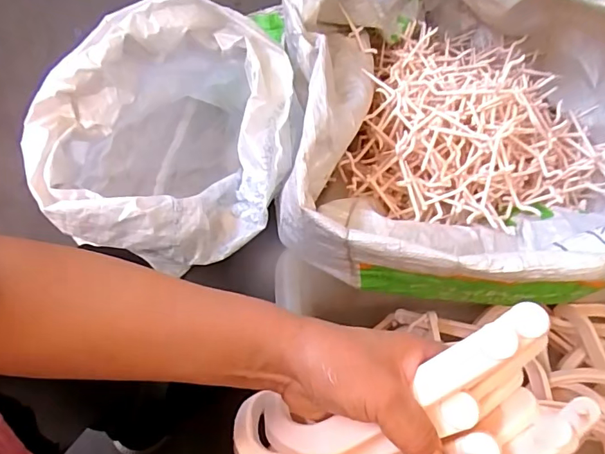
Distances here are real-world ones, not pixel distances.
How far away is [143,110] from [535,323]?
0.738 m

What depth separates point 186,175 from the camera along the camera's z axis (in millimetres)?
927

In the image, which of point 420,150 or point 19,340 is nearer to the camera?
point 19,340

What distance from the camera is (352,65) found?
29.97 inches

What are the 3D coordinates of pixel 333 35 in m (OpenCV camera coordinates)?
(0.053, -0.341, 0.850)

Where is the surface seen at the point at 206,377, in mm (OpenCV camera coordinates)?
(-62, 95, 296)

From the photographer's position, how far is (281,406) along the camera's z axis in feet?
1.076

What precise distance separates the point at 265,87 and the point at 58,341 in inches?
17.65

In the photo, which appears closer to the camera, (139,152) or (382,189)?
(382,189)

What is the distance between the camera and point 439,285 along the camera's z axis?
1.892 feet

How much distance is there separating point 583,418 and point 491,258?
157mm

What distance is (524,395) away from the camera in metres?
0.297

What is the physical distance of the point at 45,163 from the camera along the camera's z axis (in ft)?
1.857

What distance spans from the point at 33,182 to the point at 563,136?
76.6cm

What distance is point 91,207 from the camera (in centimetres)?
54.4

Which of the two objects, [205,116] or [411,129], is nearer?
[411,129]

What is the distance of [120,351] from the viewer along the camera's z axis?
286 mm

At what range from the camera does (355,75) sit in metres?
0.728

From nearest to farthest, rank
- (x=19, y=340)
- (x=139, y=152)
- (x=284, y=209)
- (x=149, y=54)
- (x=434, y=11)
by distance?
1. (x=19, y=340)
2. (x=284, y=209)
3. (x=149, y=54)
4. (x=139, y=152)
5. (x=434, y=11)

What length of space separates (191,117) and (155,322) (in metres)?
0.741

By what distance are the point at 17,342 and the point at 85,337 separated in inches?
1.59

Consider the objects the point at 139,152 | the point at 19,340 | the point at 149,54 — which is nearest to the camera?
the point at 19,340

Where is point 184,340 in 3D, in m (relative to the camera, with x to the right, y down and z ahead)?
(-0.071, 0.068, 0.281)
